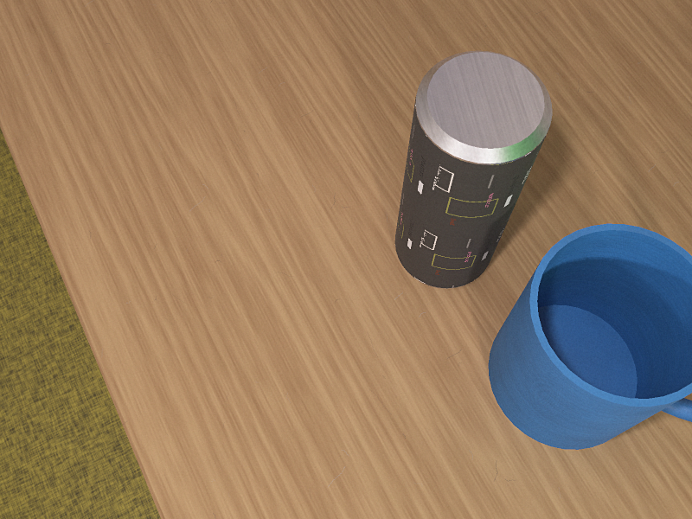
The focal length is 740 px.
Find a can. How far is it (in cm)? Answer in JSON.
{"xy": [467, 163], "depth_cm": 28.1}
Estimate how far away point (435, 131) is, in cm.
28.1
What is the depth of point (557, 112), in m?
0.444
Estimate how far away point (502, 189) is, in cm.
30.0
